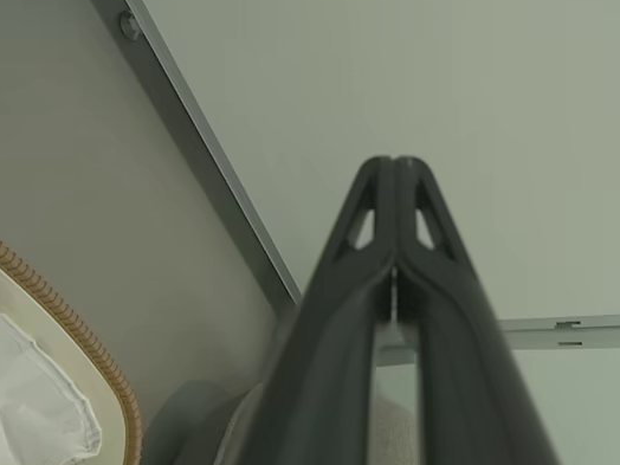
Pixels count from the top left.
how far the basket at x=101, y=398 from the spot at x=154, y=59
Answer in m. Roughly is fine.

0.46 m

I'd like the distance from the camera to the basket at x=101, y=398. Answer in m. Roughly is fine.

0.51 m

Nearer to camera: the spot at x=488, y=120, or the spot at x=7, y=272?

the spot at x=7, y=272

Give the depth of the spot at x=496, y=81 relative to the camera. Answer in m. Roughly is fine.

0.60 m

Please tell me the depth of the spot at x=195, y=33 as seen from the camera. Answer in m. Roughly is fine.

0.66 m

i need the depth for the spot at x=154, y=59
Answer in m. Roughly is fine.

0.78 m

